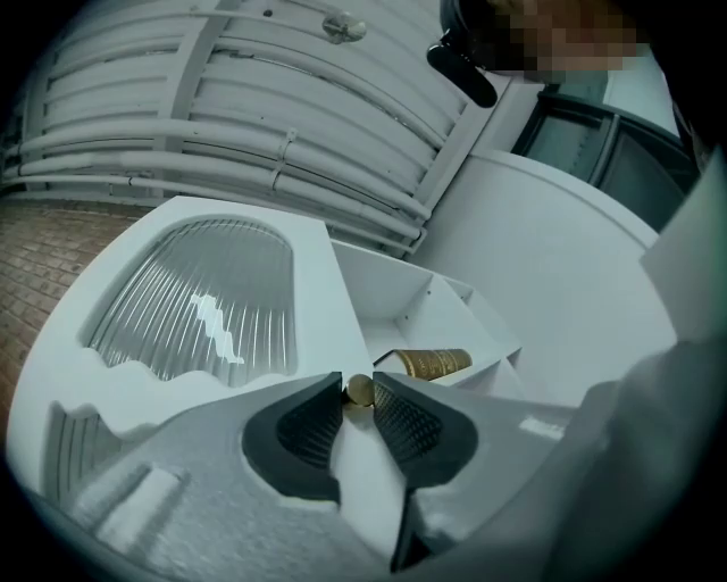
<question>how much further back is the point at column 401, row 240 compared to the point at column 506, row 283</question>
<answer>17.1 inches.</answer>
<question>The point at column 432, row 150 or the point at column 232, row 238, which one's closer?</question>
<answer>The point at column 232, row 238.</answer>
<question>Find the distance between the point at column 370, row 423 and the camera.</question>
<answer>4.4 inches.</answer>
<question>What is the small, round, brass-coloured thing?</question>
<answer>A knob</answer>
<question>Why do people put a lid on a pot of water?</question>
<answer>A lid traps heat, so the water boils sooner.</answer>
<question>Depth comparison between the point at column 493, row 150 and the knob at column 360, row 389: which is farther?</question>
<answer>The point at column 493, row 150.</answer>
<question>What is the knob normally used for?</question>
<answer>Pulling a door open</answer>
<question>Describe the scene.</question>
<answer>A gripper with two dark, textured fingers is at a small brass knob on a white cabinet. The cabinet's door has a ribbed clear panel with a wavy lower edge, and a gold and brown item lies on a shelf inside. Behind it are white pipes along a pale panelled surface and an area of brick.</answer>
